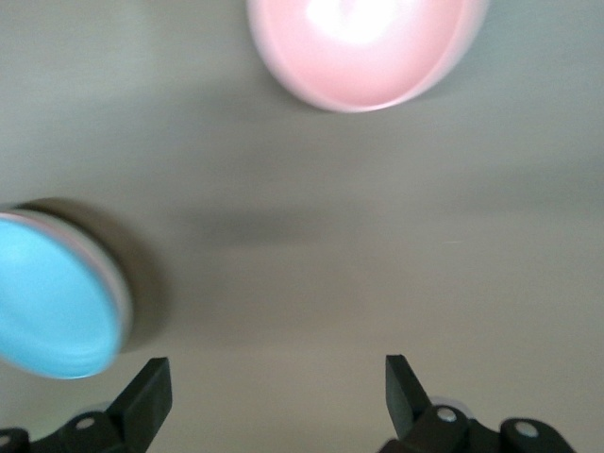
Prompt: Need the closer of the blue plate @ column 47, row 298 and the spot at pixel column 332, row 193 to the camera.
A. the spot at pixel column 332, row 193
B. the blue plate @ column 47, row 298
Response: A.

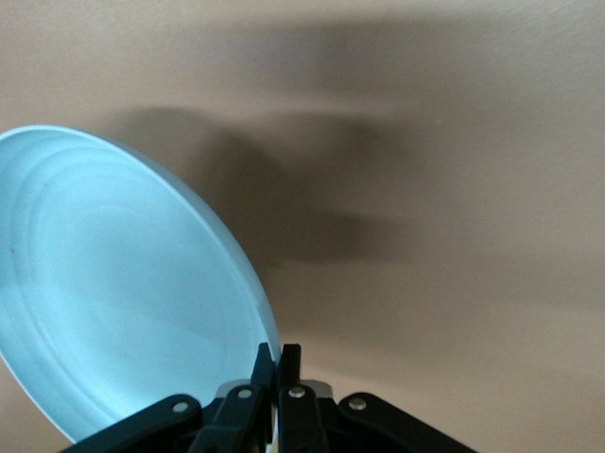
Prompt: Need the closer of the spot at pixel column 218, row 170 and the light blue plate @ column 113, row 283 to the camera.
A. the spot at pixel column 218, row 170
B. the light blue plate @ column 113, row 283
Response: B.

